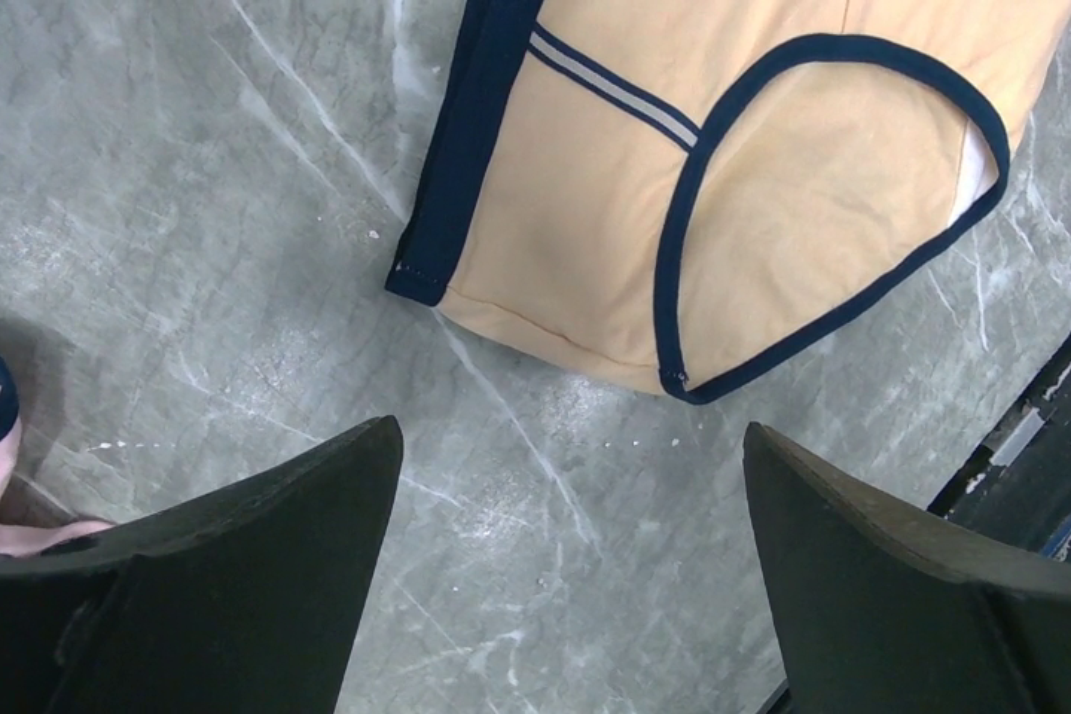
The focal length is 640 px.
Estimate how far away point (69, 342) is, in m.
0.18
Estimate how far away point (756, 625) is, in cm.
26.9
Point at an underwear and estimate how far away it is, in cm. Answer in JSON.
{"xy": [710, 164], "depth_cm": 21.6}
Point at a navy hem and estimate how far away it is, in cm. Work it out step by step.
Location: (814, 48)
Edge pixels: (653, 306), (957, 74)
Apparent size = sqrt((957 - 653)^2 + (306 - 74)^2) = 382 px
Real size ≈ 13.5 cm
Distance = focal length * real size / apparent size = 640 * 13.5 / 382 = 22.6 cm
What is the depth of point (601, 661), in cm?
25.4
